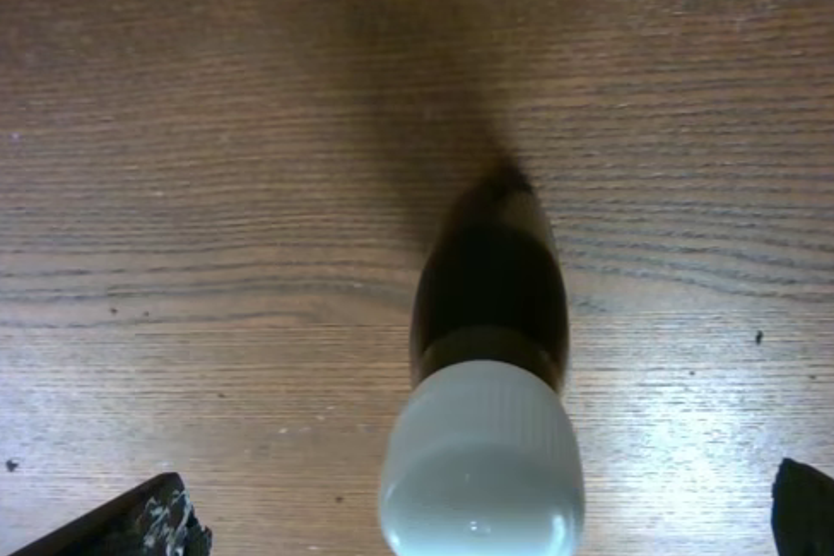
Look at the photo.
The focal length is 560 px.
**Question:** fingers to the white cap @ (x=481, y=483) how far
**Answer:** About 2.5cm.

